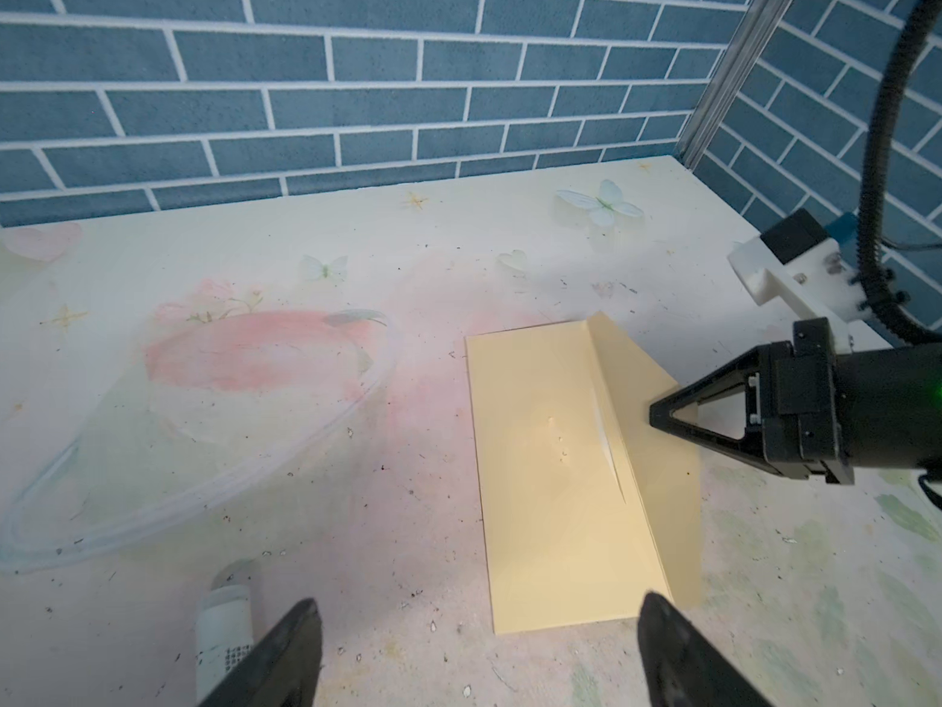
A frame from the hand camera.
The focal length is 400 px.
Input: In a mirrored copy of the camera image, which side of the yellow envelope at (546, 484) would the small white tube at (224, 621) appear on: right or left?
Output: Right
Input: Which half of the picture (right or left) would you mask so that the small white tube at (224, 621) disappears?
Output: Left
